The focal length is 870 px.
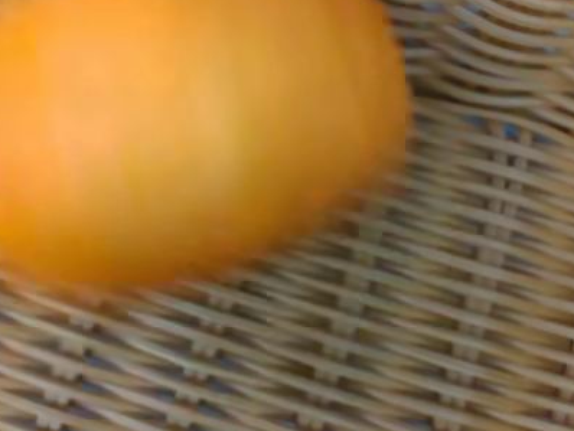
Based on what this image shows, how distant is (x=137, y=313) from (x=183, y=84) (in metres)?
0.07

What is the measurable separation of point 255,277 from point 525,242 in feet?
0.19

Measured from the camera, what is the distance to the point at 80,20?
123mm

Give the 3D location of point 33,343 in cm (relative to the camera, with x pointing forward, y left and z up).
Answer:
(17.5, 5.1, -2.6)

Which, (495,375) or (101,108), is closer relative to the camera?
(101,108)

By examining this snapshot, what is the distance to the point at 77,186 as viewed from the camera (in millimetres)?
125

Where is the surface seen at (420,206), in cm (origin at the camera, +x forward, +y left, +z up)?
(18.2, -2.8, 0.2)

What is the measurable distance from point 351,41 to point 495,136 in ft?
0.19

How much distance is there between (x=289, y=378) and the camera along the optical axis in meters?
0.18

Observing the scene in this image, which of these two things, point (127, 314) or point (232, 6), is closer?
point (232, 6)

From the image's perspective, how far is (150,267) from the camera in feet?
0.45

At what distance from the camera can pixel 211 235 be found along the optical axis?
0.13 metres

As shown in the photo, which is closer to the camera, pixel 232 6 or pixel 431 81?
pixel 232 6

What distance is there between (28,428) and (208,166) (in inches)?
3.18

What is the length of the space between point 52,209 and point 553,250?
0.352ft

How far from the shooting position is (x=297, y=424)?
179 millimetres

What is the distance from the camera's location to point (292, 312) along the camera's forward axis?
7.05 inches

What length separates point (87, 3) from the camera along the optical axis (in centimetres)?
12.3

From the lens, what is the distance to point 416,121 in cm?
18.2

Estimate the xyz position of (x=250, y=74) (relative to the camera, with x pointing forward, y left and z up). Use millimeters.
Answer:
(127, 5, 21)
